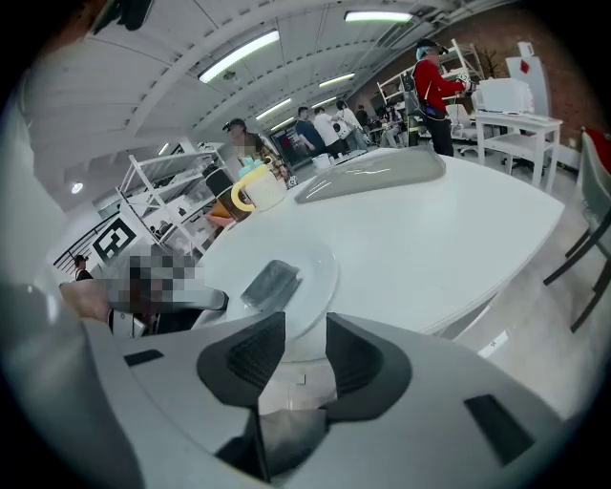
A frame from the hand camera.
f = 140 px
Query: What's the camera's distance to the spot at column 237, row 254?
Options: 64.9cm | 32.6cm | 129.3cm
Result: 32.6cm
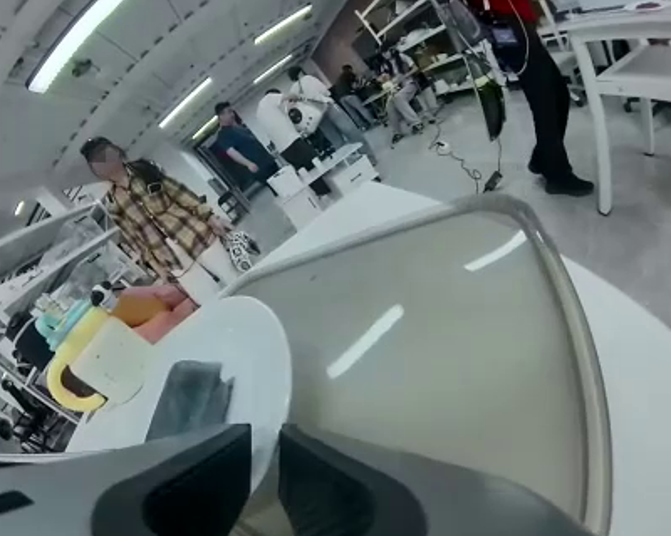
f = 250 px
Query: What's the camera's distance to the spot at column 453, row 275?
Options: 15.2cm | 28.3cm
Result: 15.2cm
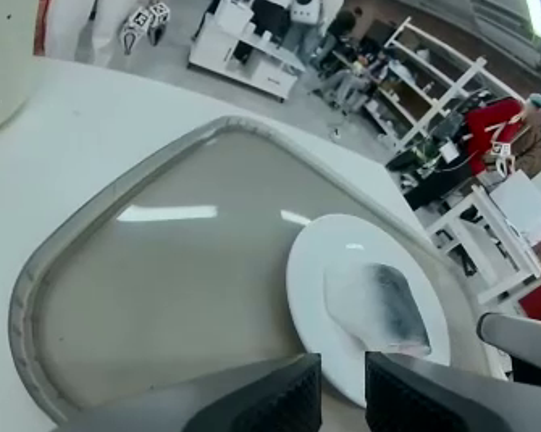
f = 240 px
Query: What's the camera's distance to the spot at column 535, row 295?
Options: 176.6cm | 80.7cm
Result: 176.6cm
